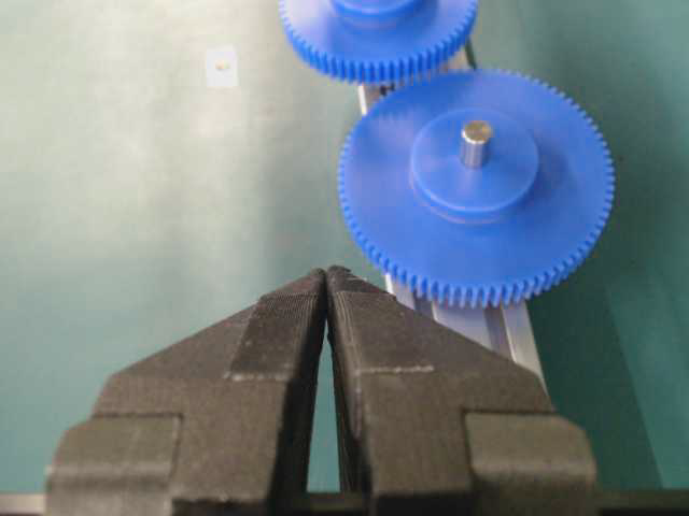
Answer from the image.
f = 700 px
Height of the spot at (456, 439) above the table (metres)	0.246
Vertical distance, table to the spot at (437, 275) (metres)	0.049
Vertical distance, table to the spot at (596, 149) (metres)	0.051
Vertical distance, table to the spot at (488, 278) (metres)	0.049
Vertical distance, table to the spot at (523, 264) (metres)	0.049
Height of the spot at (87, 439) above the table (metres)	0.251
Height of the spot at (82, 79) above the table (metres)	0.000
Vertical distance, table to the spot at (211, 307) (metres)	0.000
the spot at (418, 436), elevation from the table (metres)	0.247
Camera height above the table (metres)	0.311
